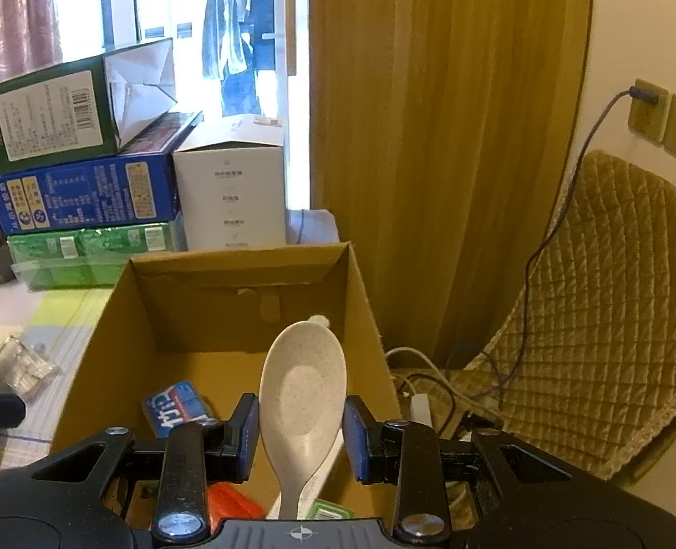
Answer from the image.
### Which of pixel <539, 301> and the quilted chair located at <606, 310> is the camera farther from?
pixel <539, 301>

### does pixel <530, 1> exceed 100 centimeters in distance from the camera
nope

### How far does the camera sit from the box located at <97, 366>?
27.5 centimeters

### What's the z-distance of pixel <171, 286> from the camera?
38.0 centimeters

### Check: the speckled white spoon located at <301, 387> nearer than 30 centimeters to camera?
yep

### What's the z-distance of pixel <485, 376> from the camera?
84.5 centimeters

